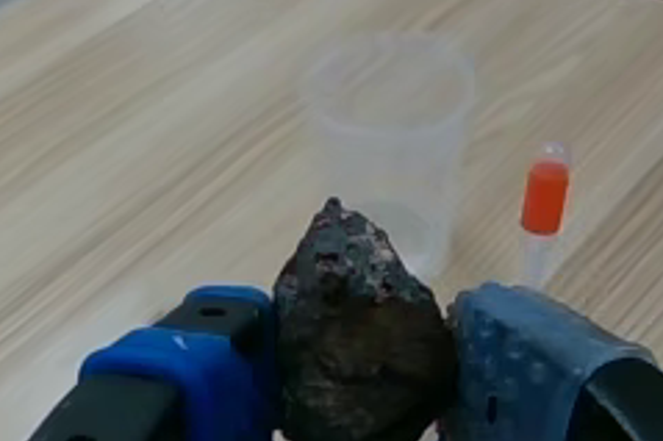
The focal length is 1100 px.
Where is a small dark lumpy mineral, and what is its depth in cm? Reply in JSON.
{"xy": [367, 348], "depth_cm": 13.6}
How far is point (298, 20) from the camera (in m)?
0.663
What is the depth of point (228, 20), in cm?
66.5
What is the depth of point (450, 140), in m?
0.448
